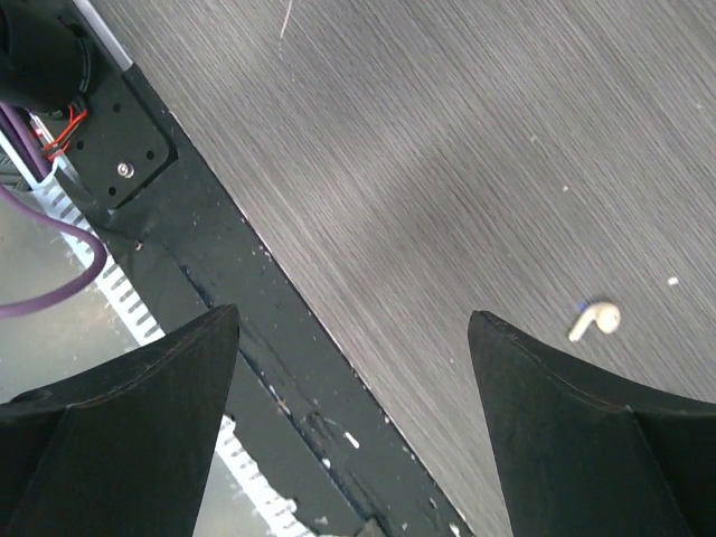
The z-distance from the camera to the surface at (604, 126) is 24.4 cm.
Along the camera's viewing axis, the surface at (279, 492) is 32.0 cm out.
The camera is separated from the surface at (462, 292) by 27.3 cm.
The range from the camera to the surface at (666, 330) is 25.2 cm.
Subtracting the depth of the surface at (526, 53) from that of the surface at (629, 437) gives -18.6 cm.
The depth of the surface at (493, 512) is 28.9 cm.
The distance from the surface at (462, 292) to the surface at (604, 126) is 12.3 cm.
